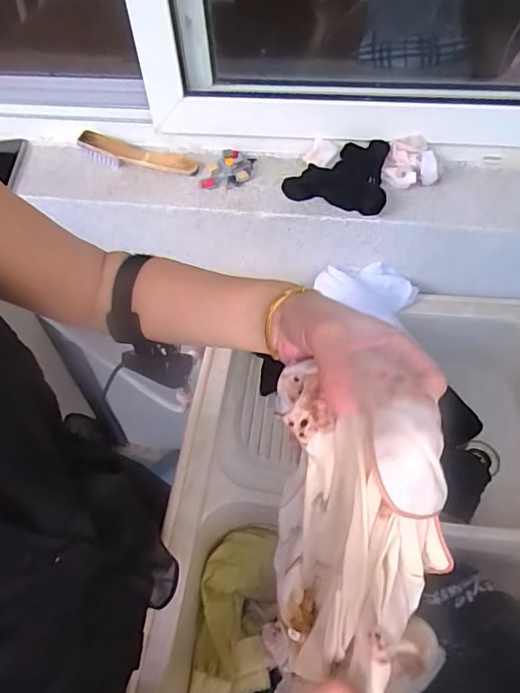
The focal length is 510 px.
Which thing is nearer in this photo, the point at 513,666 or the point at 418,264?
the point at 513,666

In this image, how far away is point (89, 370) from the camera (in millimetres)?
1071

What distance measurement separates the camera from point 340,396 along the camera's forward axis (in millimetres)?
273

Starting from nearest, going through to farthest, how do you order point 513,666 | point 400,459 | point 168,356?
point 400,459, point 168,356, point 513,666

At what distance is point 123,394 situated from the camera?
4.545ft

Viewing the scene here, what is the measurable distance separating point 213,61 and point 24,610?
77.9cm

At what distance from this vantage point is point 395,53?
1.73m

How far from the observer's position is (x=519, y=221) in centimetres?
73.2

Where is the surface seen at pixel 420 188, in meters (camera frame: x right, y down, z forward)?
(0.247, -0.242, 0.781)

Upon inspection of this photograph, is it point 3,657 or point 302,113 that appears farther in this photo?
point 302,113

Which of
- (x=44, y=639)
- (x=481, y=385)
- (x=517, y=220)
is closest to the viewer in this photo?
(x=44, y=639)

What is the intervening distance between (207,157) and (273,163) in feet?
0.38

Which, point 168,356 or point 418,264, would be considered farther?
point 418,264

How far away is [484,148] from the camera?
30.66 inches

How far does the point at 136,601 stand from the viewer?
0.46 m

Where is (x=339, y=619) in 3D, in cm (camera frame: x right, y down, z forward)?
(5.8, 20.0, 37.0)

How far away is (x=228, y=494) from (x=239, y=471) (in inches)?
1.46

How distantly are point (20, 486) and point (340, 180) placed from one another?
2.109 ft

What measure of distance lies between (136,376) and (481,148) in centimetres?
79.1

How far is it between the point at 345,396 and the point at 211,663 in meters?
0.52

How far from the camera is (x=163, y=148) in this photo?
0.87 meters

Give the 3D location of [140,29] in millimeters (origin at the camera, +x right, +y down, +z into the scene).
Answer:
(-171, -452, 725)

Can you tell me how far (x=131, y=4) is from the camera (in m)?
0.70
